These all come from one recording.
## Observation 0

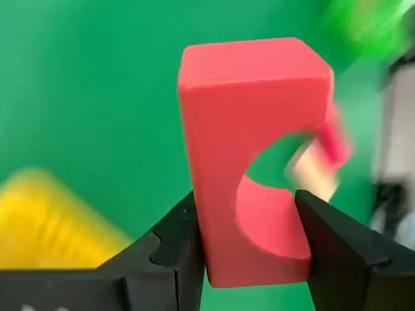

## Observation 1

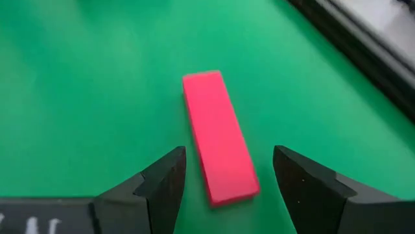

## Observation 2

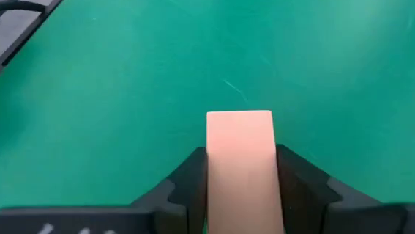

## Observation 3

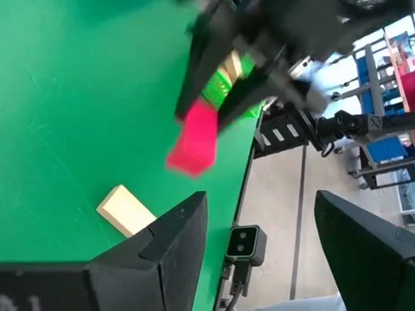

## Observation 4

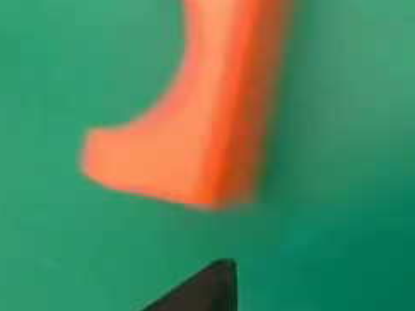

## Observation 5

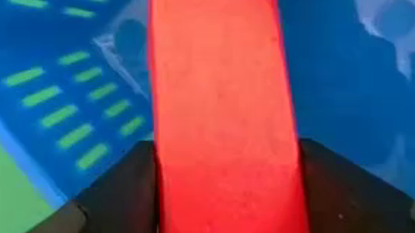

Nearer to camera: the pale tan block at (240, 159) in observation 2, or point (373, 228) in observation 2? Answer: point (373, 228) in observation 2
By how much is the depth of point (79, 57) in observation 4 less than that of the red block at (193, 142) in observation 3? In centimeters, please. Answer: 4.8
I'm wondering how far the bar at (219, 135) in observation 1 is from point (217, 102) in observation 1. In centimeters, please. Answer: 2.1
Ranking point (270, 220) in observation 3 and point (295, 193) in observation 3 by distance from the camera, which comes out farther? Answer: point (295, 193) in observation 3
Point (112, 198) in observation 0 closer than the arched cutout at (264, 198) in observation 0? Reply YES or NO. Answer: NO.
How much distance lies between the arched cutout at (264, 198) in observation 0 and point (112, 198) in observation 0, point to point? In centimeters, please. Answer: 13.9
